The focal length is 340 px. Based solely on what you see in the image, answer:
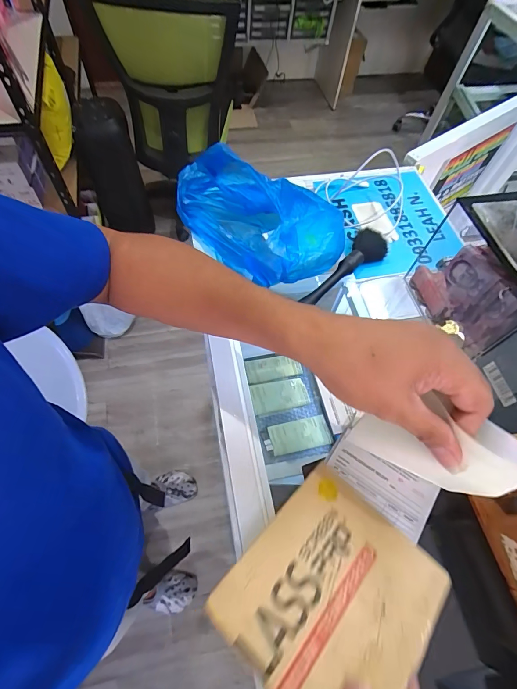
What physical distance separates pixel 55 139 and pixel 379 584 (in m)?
1.477

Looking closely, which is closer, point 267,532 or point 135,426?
point 267,532

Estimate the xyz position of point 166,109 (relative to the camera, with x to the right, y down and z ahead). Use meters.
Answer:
(-0.335, -0.843, 1.224)

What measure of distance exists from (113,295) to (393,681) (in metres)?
0.390

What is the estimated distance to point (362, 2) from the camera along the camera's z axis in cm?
206.8

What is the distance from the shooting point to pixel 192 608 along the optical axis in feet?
3.619

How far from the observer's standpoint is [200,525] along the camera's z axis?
122.9 centimetres

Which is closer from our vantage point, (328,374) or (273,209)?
(328,374)

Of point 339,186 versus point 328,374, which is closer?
point 328,374

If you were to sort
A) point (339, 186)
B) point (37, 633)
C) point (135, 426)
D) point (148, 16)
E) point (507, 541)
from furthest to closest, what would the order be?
point (135, 426) → point (148, 16) → point (339, 186) → point (507, 541) → point (37, 633)

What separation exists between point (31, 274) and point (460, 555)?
569 mm

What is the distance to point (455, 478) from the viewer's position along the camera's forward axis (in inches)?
10.91

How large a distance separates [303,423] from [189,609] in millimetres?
796

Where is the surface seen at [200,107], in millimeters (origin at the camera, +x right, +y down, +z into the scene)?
(-218, -874, 1265)

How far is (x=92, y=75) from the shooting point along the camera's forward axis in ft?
5.862

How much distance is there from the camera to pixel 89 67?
1724 mm

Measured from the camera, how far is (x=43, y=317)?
11.15 inches

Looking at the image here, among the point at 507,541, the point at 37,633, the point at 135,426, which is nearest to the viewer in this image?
the point at 37,633

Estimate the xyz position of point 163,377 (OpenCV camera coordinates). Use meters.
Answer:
(-0.425, 0.146, 1.491)

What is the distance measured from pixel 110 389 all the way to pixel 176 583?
0.761 meters

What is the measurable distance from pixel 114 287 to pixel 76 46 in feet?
6.178

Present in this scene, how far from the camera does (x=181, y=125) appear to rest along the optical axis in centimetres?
129.4

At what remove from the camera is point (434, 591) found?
0.283 m
